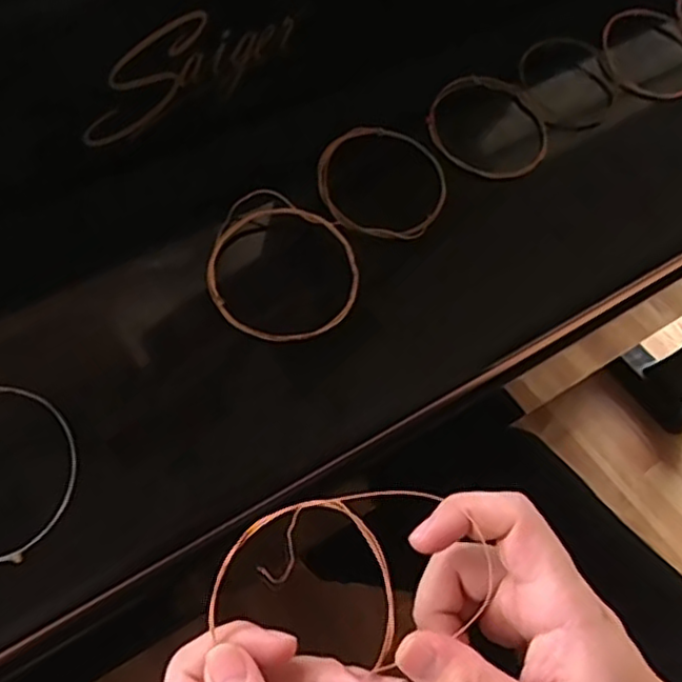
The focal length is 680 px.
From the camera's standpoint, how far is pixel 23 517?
129.9 cm

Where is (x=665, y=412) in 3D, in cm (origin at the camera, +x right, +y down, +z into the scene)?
(54.2, 11.8, 114.0)

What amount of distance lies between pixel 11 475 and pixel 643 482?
1131mm

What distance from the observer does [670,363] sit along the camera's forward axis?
3.560 ft

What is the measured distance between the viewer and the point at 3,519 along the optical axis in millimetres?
1264

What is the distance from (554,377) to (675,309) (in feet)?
0.950

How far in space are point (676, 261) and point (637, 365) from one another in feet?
2.675

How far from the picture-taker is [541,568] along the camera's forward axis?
239 millimetres

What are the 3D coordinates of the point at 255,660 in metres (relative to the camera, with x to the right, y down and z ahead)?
(-0.030, 0.110, 0.236)

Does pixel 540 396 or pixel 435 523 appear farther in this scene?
pixel 540 396

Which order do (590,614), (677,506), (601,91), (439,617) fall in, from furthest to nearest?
(677,506) → (601,91) → (439,617) → (590,614)

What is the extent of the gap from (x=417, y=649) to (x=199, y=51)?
28.8cm

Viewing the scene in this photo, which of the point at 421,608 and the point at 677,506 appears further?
the point at 677,506

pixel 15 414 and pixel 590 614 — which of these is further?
pixel 15 414

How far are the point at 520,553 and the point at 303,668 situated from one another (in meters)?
0.088

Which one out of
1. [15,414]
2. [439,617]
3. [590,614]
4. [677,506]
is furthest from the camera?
[15,414]

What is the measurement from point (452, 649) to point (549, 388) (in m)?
1.007

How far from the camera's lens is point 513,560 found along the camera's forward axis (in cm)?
24.5

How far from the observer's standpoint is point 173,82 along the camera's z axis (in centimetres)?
34.4

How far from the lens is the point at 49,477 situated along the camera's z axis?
1348 millimetres

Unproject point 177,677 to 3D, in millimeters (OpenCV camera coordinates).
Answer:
(-56, 115, 234)

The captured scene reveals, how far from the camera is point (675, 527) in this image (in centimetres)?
107.4

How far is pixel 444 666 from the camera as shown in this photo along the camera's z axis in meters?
0.233
